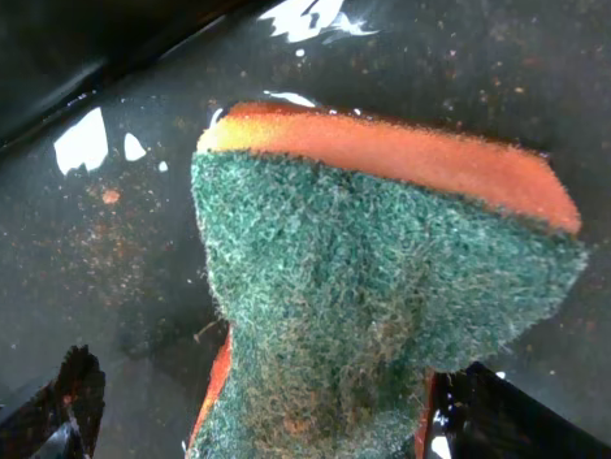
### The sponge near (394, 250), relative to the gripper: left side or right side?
right

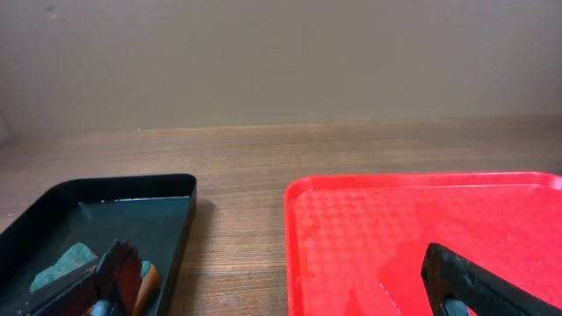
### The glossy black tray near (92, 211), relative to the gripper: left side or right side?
left

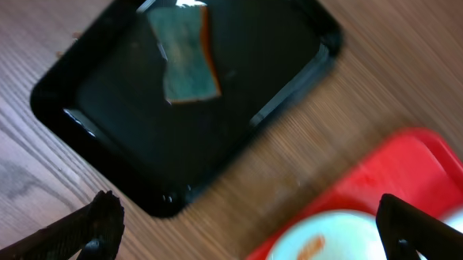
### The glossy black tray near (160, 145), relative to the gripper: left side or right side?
left

